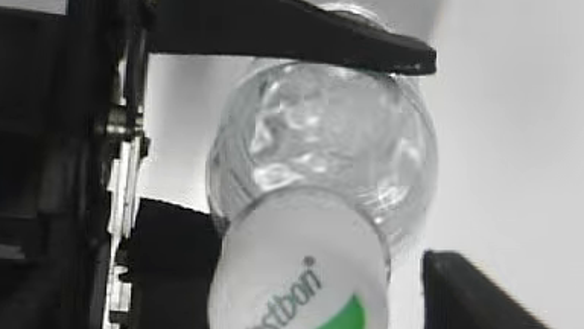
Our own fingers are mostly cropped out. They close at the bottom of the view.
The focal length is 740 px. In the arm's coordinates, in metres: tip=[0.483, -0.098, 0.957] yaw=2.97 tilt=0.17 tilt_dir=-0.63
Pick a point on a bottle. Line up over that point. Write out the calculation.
Bottle: at (324, 146)
Spot straight below the gripper: (254, 306)
Gap right in the image ≈ 0.008 m
Gap up in the image ≈ 0.006 m
Image right, in the arm's axes = (cos(yaw), sin(yaw)) = (cos(2.97), sin(2.97)) = (-0.985, 0.171)
Image up, in the arm's axes = (-sin(yaw), cos(yaw)) = (-0.171, -0.985)
Move = gap right · image right + gap up · image up = 0.008 · (-0.985, 0.171) + 0.006 · (-0.171, -0.985) = (-0.009, -0.005) m
Target = tip + move = (0.483, -0.098) + (-0.009, -0.005) = (0.474, -0.103) m
Distance to move = √((-0.009)² + (-0.005)²) = 0.010 m
Lined up to begin with (within 0.02 m)? 0.010 < 0.02, so yes
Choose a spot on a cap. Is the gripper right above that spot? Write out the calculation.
Cap: at (301, 297)
Spot straight below the gripper: (254, 306)
Gap right in the image ≈ 0.008 m
Gap up in the image ≈ 0.002 m
Image right, in the arm's axes = (cos(yaw), sin(yaw)) = (cos(2.97), sin(2.97)) = (-0.985, 0.171)
Image up, in the arm's axes = (-sin(yaw), cos(yaw)) = (-0.171, -0.985)
Move = gap right · image right + gap up · image up = 0.008 · (-0.985, 0.171) + 0.002 · (-0.171, -0.985) = (-0.008, -0.001) m
Target = tip + move = (0.483, -0.098) + (-0.008, -0.001) = (0.475, -0.099) m
Distance to move = √((-0.008)² + (-0.001)²) = 0.008 m
Lined up (within 0.02 m)? 0.008 < 0.02, so yes
